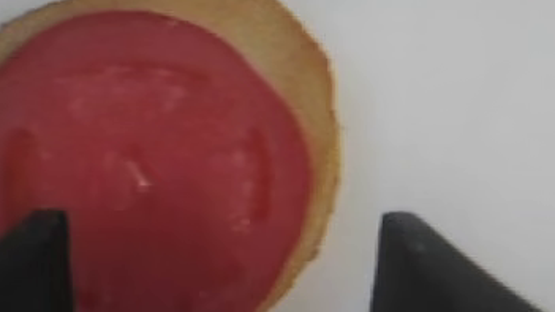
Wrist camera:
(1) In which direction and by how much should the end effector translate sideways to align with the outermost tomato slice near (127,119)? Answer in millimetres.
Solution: left: 22 millimetres
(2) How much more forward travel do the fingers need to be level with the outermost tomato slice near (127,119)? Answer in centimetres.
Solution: roughly 5.5 centimetres
